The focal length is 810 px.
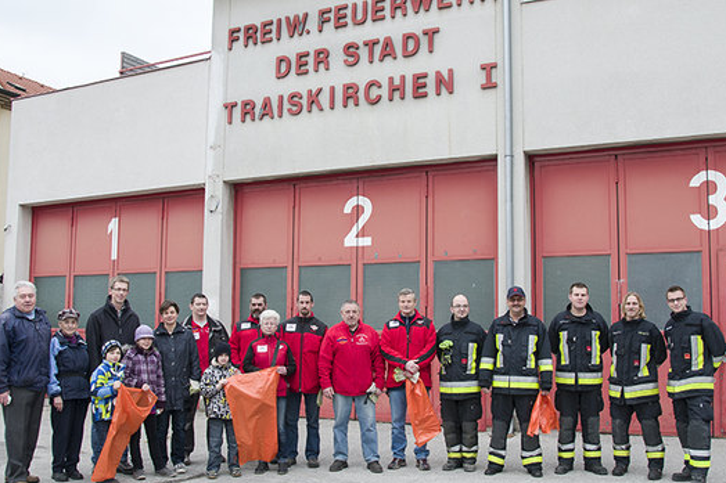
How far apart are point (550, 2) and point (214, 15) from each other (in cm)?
605

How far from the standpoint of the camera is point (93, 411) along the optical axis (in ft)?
26.1

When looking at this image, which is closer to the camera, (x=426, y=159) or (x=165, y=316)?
(x=165, y=316)

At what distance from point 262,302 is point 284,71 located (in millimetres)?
5319

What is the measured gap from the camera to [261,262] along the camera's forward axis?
13627 mm

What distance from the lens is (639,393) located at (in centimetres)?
804

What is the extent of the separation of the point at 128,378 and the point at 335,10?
7419 millimetres

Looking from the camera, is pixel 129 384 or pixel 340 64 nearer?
pixel 129 384

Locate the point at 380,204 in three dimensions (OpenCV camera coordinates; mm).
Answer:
(271, -587, 12709)

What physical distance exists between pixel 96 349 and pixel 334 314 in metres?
5.13

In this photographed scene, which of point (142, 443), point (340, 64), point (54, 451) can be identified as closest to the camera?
point (54, 451)

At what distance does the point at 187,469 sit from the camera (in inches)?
341

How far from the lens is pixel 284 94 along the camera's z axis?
43.8 feet

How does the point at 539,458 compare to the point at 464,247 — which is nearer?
the point at 539,458

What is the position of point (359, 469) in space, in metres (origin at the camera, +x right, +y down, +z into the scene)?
(-0.04, 2.41, 8.53)

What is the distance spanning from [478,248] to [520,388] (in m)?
3.95

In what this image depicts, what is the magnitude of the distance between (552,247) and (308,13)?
5.58 metres

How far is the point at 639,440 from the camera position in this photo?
1019cm

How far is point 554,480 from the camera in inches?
309

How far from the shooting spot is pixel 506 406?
8331 mm

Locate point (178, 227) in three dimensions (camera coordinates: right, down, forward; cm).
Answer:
(-338, -25, 1472)

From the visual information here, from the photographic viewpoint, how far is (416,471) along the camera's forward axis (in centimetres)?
842

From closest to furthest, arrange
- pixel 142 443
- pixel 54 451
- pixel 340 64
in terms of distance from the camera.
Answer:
1. pixel 54 451
2. pixel 142 443
3. pixel 340 64
